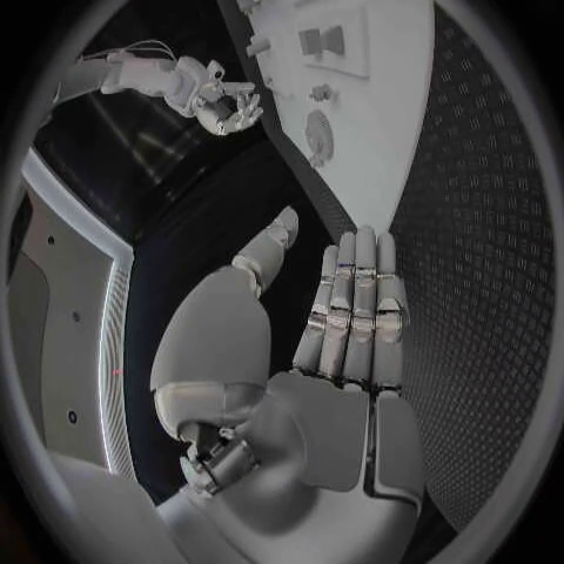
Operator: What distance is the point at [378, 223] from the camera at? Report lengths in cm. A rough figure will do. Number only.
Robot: 17
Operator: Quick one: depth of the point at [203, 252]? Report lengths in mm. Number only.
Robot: 1151
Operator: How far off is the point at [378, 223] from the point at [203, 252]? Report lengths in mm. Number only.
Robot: 1240
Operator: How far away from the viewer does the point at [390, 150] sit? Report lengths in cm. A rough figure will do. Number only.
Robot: 10
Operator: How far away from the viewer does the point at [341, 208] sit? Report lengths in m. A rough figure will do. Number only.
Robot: 0.27
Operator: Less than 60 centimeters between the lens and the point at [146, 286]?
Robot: no
